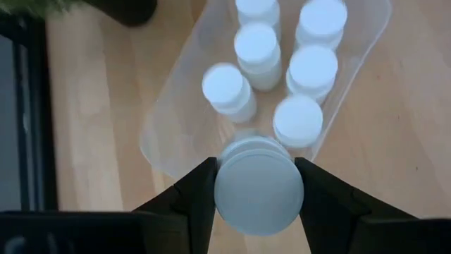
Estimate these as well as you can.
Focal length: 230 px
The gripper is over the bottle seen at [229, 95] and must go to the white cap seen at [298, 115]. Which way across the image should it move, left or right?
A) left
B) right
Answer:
B)
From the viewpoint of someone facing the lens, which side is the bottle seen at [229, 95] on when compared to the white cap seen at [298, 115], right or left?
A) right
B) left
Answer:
A)
